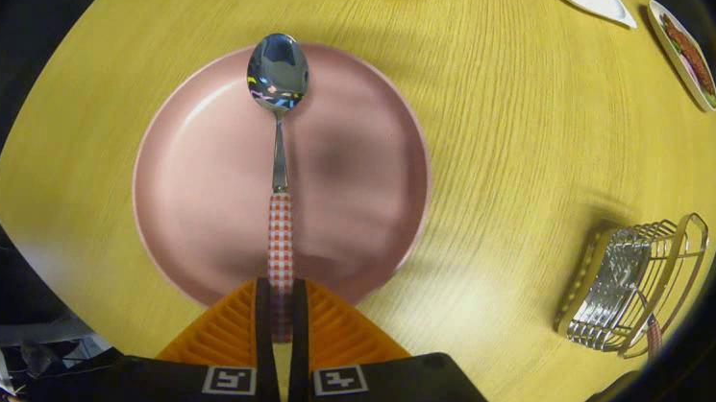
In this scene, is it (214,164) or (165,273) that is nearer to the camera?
(165,273)

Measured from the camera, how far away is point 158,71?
23.8 centimetres

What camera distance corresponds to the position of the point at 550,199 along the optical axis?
0.205 meters

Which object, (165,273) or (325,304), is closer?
(325,304)

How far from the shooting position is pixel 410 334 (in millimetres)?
199

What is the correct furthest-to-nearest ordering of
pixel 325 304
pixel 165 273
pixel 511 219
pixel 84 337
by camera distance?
pixel 84 337, pixel 511 219, pixel 165 273, pixel 325 304

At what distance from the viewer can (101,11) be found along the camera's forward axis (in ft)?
0.875

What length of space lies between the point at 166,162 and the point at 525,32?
13.49 inches

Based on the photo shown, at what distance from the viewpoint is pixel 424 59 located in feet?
0.736

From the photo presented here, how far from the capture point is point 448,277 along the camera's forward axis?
203 mm

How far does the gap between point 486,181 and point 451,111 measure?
63 millimetres

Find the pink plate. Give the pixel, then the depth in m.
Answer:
[201, 189], 0.210 m

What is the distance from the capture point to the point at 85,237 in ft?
0.705

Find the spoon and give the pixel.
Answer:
[279, 130]

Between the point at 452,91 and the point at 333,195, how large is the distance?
0.415ft

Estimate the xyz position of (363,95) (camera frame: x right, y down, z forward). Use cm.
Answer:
(0.6, -8.4, 21.0)

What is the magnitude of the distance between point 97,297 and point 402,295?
266 millimetres

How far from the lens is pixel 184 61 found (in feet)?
0.780

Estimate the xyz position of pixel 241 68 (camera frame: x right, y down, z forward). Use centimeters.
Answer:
(-8.6, -11.6, 20.9)
